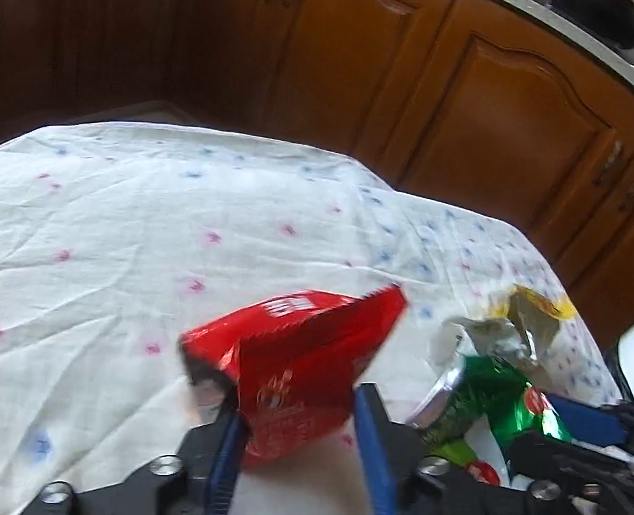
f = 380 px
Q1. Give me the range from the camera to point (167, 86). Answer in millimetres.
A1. 1248

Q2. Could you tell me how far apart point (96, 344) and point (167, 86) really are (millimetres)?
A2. 1376

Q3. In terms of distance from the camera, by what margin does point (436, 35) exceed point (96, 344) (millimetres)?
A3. 522

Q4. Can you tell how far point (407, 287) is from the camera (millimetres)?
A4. 239

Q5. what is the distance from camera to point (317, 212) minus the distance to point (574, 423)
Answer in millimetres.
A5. 133

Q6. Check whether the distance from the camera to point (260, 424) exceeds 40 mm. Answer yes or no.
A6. Yes

